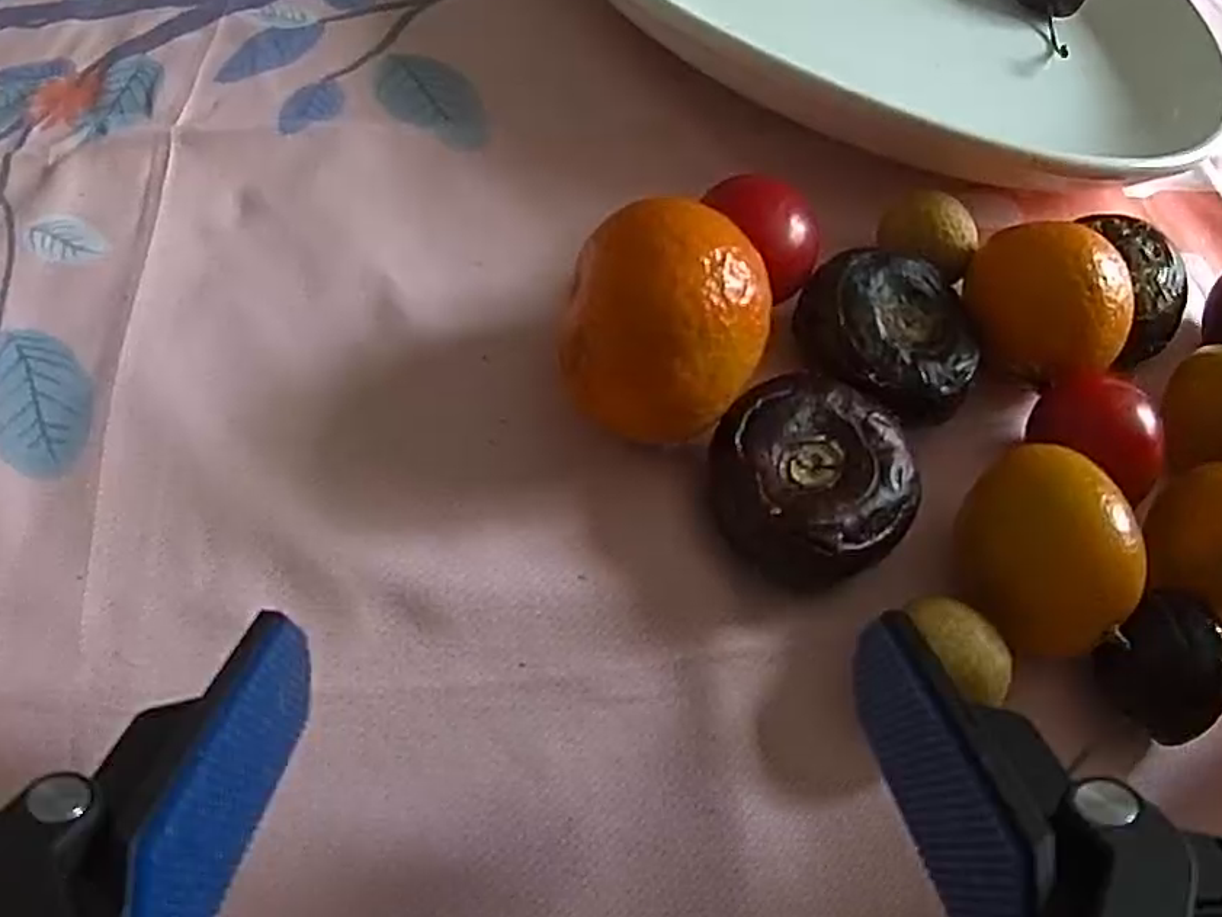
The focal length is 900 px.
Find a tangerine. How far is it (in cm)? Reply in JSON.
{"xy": [663, 339], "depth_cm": 15.1}
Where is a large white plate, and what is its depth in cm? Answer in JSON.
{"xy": [856, 10], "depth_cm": 26.8}
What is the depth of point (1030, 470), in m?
0.15
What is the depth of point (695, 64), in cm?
22.2
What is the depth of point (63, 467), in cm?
15.9
